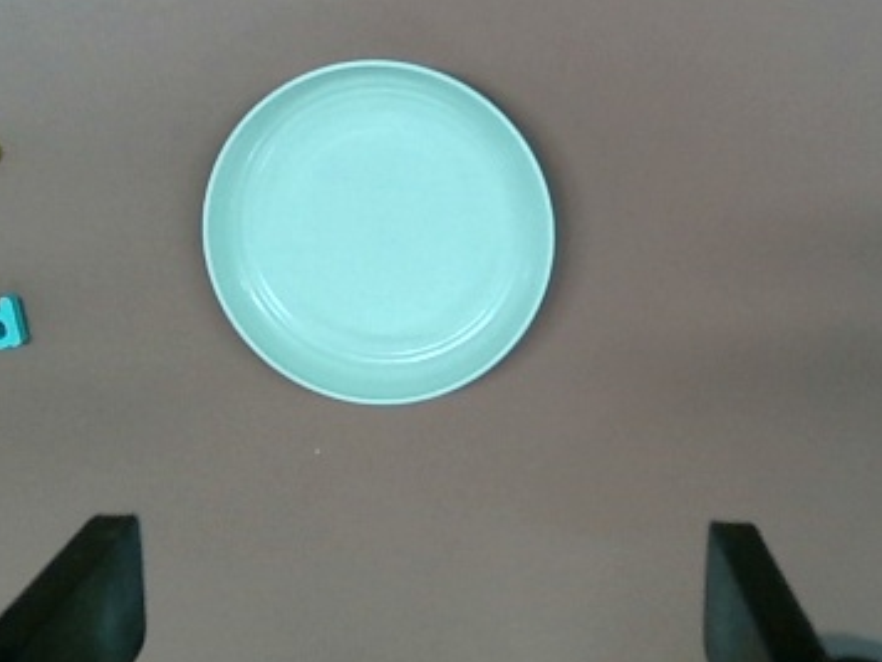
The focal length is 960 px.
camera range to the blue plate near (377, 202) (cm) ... 55.6
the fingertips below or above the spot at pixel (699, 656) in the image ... above
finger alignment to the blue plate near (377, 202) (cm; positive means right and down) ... (-5.4, -1.0)
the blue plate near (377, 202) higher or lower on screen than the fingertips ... higher
